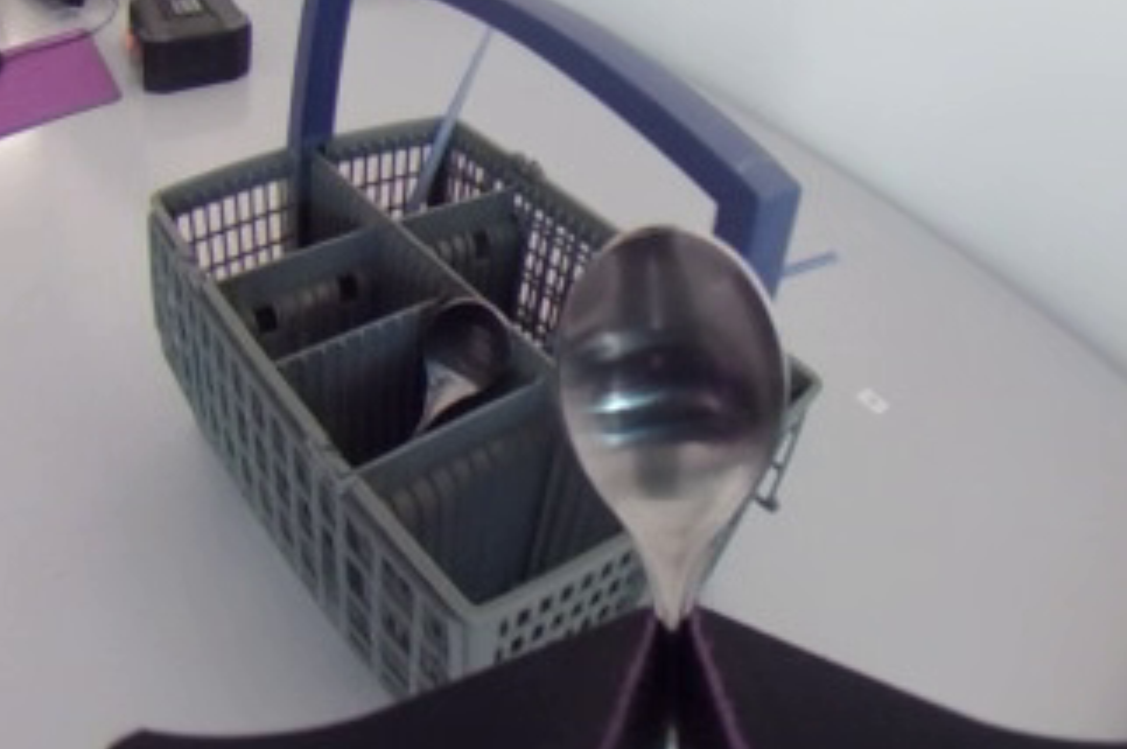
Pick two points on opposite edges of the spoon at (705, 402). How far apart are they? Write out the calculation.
True size ≈ 2.9 cm
Opposite edges: (581, 465), (785, 363)
Size in the image = √((785 - 581)² + (465 - 363)²) = 228 px
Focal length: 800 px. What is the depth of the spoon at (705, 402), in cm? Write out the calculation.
Depth = focal length · true size / size in the image = 800 · 2.9 / 228 = 10.2 cm
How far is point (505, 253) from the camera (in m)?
0.332
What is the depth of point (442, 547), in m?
0.235
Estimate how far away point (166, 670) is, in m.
0.240
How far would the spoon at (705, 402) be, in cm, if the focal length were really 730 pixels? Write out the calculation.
Depth = focal length · true size / size in the image = 730 · 2.9 / 228 = 9.3 cm
